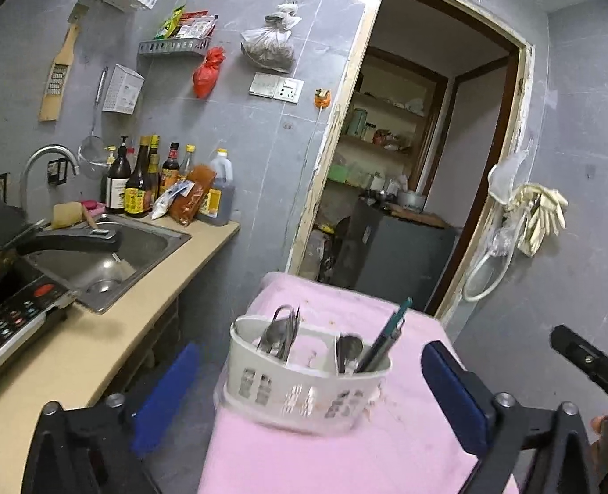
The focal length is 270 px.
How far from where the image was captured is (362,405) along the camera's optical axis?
28.9 cm

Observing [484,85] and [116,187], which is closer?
[116,187]

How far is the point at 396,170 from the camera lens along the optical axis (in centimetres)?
213.1

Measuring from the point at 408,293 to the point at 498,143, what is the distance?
3.094 feet

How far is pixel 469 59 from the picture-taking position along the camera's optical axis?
1319 millimetres

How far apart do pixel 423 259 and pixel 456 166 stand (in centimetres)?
71.4

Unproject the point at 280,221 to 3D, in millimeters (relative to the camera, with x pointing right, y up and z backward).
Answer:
(-83, 90, -958)

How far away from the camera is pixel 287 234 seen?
0.974 m

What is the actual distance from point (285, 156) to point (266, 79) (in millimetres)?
284

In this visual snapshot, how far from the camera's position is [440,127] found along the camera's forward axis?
1.793 metres

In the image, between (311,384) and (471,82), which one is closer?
(311,384)

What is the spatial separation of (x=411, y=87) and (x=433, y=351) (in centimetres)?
243.0

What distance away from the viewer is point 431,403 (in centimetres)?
38.2

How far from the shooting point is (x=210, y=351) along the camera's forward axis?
1150 mm

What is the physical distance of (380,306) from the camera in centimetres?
64.7

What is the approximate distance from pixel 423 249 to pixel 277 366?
1291 millimetres

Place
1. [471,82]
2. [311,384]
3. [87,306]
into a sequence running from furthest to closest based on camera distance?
[471,82] → [87,306] → [311,384]

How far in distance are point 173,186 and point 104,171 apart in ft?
0.861

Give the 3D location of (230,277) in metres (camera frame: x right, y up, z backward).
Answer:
(-0.289, -0.115, -1.028)

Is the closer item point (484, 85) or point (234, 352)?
point (234, 352)

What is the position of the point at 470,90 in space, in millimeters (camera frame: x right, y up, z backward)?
(1154, 1136, -1412)

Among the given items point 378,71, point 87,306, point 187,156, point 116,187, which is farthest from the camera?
point 378,71

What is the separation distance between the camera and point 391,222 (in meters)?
1.296
